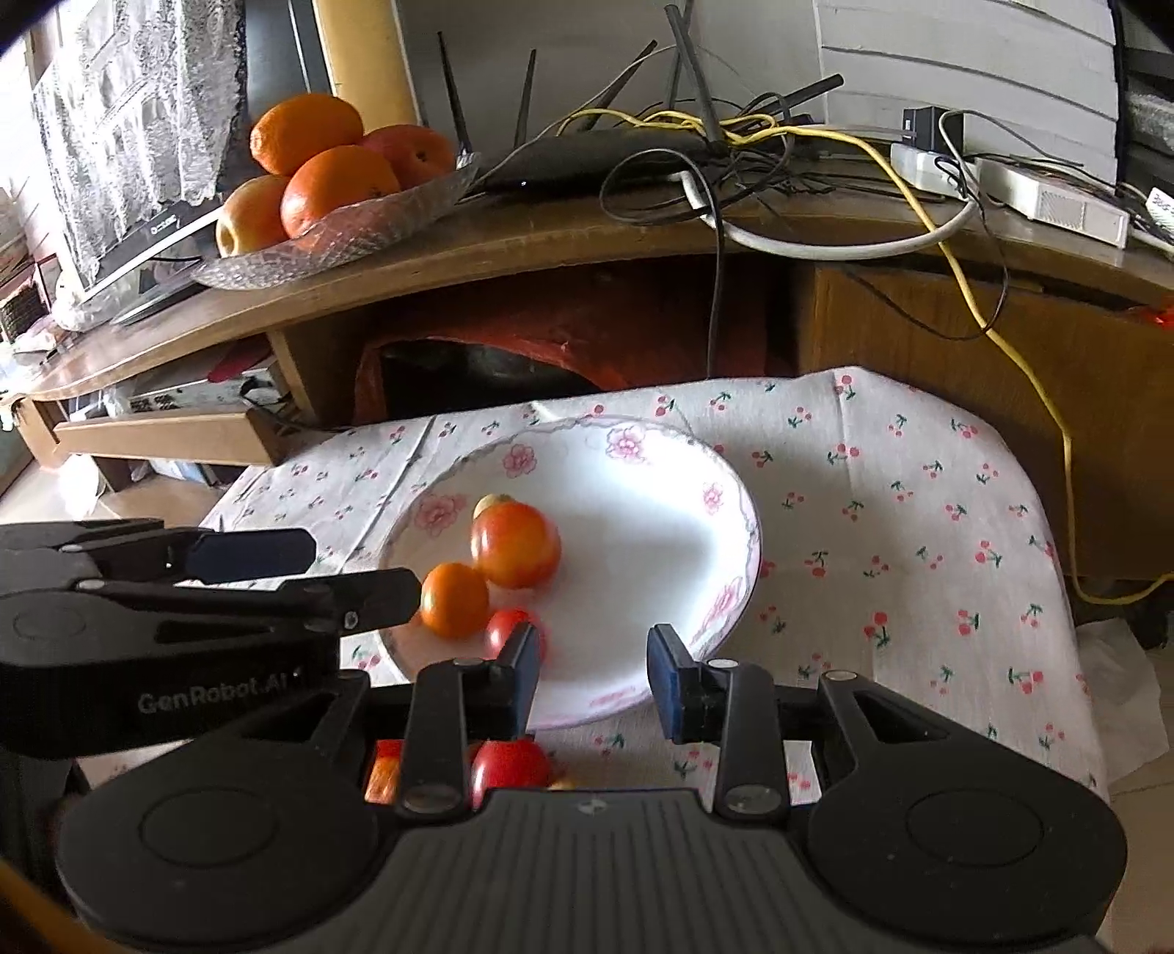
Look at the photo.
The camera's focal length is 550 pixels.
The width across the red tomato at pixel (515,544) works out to 4.1 centimeters.
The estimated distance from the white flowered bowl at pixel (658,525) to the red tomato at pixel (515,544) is 7.6 centimeters.
